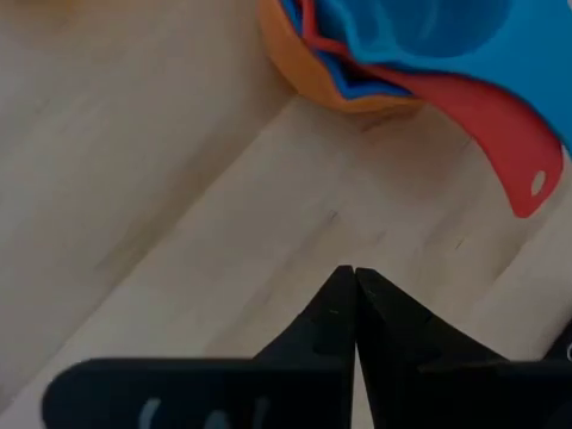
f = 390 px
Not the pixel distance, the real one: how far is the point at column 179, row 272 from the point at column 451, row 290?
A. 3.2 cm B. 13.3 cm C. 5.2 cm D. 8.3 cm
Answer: B.
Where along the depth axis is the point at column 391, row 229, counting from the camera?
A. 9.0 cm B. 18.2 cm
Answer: B.
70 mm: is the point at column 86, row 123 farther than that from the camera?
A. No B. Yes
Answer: B.
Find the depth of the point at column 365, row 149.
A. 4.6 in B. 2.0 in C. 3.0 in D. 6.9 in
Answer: D.
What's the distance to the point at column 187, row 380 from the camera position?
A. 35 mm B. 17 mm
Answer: A.
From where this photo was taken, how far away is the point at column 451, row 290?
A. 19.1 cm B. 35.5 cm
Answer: A.
